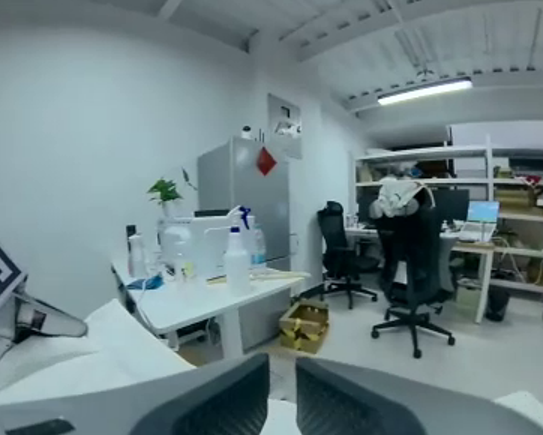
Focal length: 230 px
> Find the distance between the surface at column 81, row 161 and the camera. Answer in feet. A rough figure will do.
That's 4 feet.
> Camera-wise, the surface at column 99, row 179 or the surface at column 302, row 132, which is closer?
The surface at column 99, row 179 is closer to the camera.
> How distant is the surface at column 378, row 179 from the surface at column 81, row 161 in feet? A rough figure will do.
I'd say 12 feet.
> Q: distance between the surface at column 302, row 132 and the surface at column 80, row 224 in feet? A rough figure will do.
That's roughly 7 feet.
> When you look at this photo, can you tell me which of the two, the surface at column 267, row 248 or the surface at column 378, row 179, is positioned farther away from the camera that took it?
The surface at column 378, row 179 is further.
